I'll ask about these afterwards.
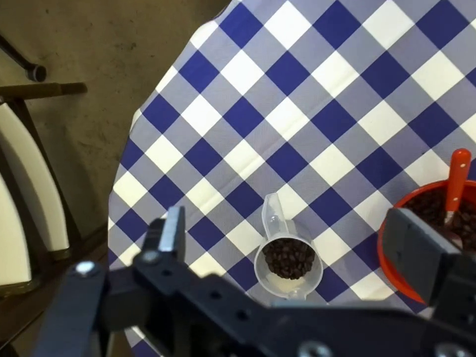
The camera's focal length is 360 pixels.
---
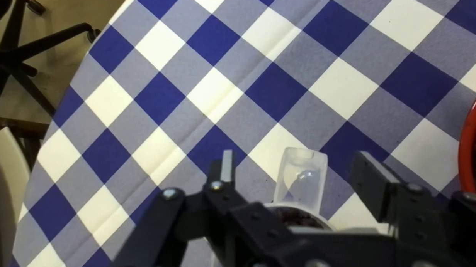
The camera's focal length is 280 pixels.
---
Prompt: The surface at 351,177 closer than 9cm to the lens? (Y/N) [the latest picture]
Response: N.

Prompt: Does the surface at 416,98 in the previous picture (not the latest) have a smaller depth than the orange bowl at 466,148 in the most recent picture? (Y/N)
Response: N.

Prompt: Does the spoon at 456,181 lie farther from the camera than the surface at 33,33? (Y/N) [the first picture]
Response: N.

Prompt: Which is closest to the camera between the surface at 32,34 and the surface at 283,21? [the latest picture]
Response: surface at 283,21

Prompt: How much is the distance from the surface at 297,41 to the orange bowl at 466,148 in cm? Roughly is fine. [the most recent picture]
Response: 16

